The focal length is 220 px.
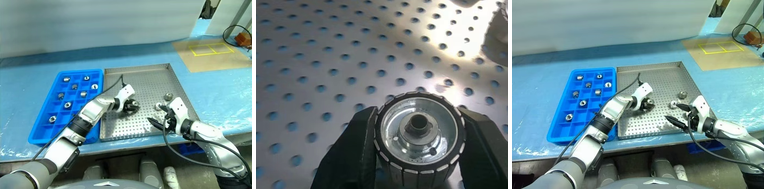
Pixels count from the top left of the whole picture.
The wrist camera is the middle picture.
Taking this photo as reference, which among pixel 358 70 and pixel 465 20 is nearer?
pixel 358 70

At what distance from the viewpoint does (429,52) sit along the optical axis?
16.7 cm

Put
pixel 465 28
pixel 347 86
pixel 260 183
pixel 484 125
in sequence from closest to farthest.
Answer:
pixel 484 125 < pixel 260 183 < pixel 347 86 < pixel 465 28

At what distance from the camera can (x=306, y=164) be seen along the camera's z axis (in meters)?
0.13

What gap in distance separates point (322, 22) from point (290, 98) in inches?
2.86

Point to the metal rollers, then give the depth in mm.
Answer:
(419,142), 86 mm

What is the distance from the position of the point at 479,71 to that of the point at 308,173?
0.14 m

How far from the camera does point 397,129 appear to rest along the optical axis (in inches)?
3.65

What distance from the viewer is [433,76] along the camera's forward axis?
0.16 metres

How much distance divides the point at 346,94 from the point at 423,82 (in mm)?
55

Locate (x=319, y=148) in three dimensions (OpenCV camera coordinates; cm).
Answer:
(-3.7, 3.2, 13.0)

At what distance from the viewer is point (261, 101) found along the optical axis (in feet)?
0.48

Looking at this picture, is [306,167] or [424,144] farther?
[306,167]

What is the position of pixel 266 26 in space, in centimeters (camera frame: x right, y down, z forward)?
(-9.4, -5.5, 17.9)

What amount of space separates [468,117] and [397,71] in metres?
0.08

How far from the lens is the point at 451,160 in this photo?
0.08 meters

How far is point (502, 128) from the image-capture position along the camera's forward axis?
0.448ft

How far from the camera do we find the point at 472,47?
0.17m
